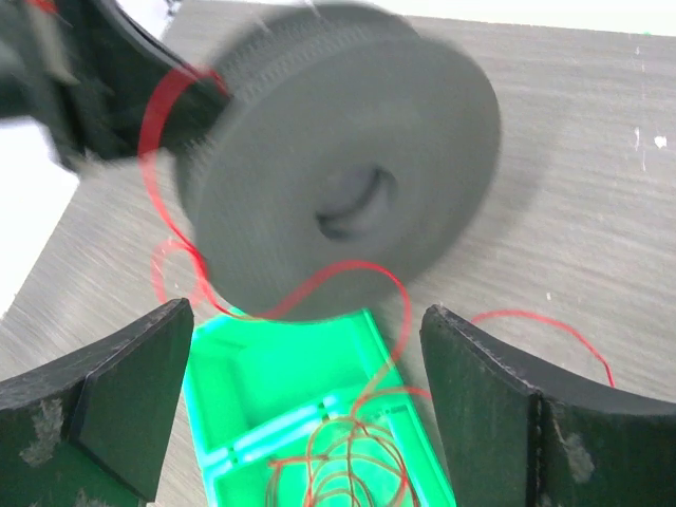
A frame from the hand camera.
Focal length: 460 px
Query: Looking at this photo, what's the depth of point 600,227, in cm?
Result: 39.8 cm.
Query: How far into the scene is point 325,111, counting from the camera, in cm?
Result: 21.9 cm.
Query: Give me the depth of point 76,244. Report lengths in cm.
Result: 65.7 cm.
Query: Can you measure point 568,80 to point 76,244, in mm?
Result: 663 mm.
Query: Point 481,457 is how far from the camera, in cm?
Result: 9.9 cm.
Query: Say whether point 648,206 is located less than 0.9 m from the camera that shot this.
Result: Yes.
